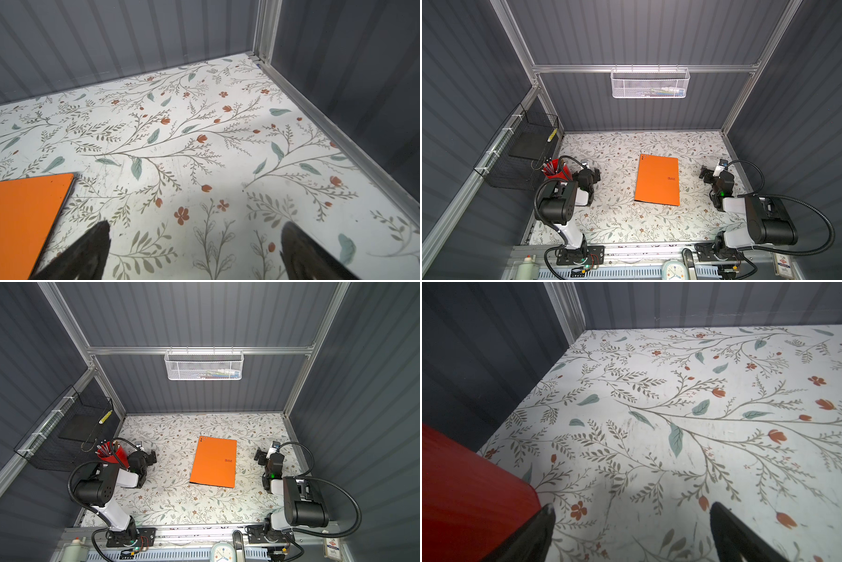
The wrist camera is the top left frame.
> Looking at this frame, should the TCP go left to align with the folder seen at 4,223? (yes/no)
yes
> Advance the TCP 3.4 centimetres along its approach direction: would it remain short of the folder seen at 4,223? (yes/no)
yes
